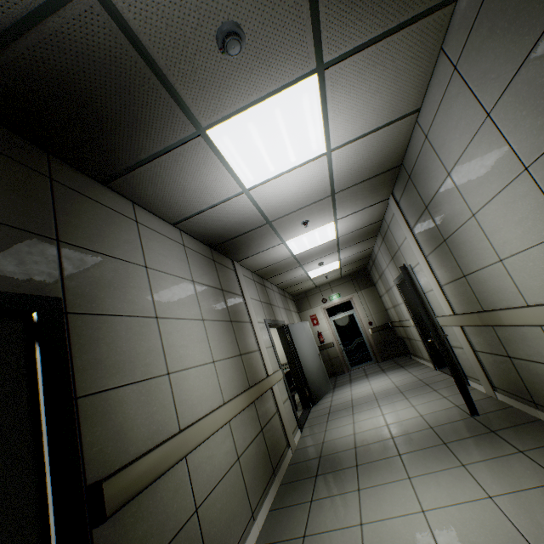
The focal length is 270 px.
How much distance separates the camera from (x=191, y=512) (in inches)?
75.9

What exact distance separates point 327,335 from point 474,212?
323 inches

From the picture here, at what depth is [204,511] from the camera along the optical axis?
2.05 metres

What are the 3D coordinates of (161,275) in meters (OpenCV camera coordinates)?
(-1.10, 0.04, 2.69)

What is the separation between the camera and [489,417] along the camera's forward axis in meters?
3.22

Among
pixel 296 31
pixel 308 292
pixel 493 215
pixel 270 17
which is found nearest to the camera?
pixel 270 17

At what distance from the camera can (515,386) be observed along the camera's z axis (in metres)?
3.11

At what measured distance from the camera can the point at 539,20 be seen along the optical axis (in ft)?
4.69

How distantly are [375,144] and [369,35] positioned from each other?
4.31ft

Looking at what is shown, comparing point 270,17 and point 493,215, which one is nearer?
point 270,17

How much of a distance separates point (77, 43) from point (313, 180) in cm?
248

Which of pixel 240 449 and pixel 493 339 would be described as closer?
pixel 240 449

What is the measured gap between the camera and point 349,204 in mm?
4383

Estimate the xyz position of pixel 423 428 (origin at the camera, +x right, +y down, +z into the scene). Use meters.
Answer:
(1.96, 2.02, 3.51)

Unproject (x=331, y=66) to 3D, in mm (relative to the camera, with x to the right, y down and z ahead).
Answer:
(443, -1517, 2010)

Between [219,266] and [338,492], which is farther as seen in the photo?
[219,266]

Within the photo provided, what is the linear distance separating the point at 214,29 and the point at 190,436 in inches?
109

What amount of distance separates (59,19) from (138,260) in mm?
1603

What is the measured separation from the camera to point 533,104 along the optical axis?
1636mm

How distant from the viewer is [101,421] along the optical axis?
157cm

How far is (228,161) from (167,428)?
2.31m

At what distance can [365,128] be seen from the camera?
2.78 m

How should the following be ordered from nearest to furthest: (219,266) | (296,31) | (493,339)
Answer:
(296,31) → (493,339) → (219,266)
